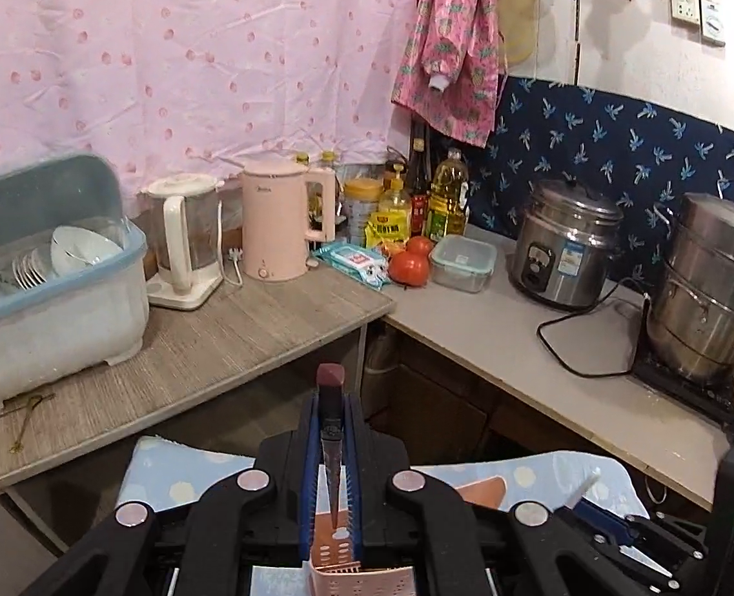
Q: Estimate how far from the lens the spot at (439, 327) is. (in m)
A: 0.765 m
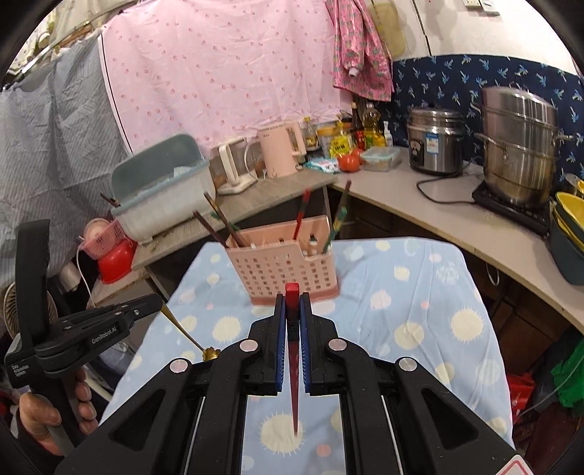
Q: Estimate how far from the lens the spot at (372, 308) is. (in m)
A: 0.380 m
